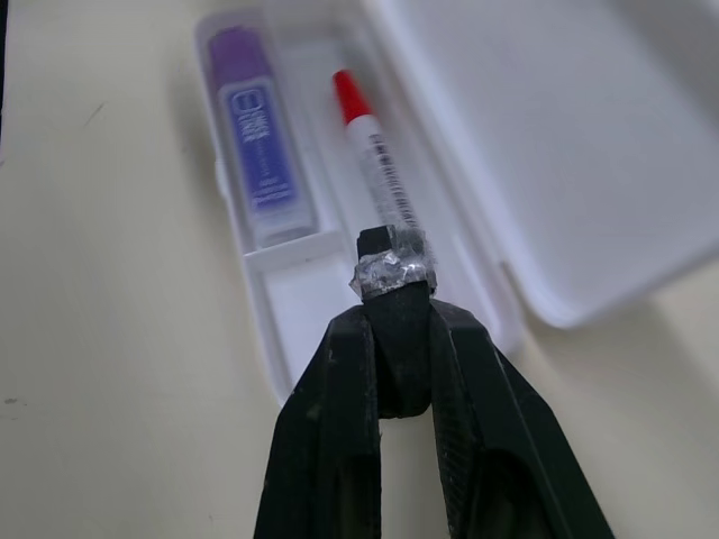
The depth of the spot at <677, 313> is 0.178 meters.
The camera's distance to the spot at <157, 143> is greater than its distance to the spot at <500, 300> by 0.040 meters.
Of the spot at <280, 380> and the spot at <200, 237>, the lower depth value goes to the spot at <280, 380>.
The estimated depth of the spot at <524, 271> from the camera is 0.161 meters.
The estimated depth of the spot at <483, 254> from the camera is 0.177 meters.
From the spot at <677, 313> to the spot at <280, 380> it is 0.161 meters.
